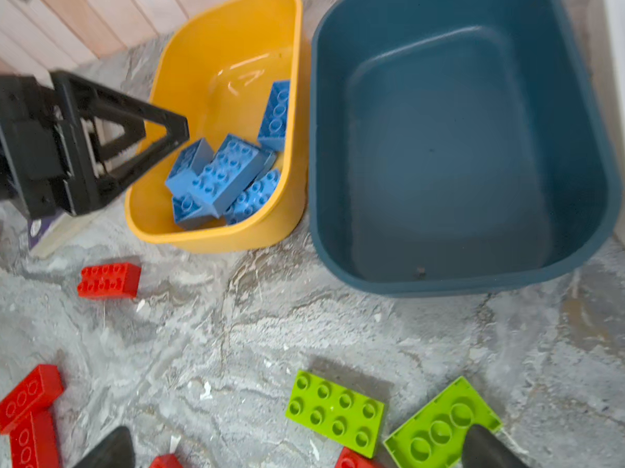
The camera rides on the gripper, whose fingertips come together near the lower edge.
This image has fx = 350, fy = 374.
how far forward must the claw go to be level with the blue lego at 274,121
Roughly is fine. 11 in in the pointing direction.
What 3D move, in the hand's own frame, puts the fingertips on the blue brick at 235,166? Roughly is fine. Estimate: 2 in to the left, 0 in up and 9 in forward.
How much more forward travel do the fingers need to be level with the green lego at 422,445? Roughly is fine. Looks like 3 in.
How far past the fingertips, in the pointing direction, is the yellow tub at 235,50? Roughly is fine. 15 in more.
how do i move the hand so it points straight at the green lego at 422,445, left/right and up/down
Roughly is fine. Translate 3 in to the right and 4 in down.
What is the vertical displacement of the yellow tub at 235,50 from the gripper axis in the gripper frame? Roughly is fine. That's 4 in up, gripper frame.
So if I just push forward from here, do I pass within 0.7 in of the blue lego at 274,121? (Y/N) N.
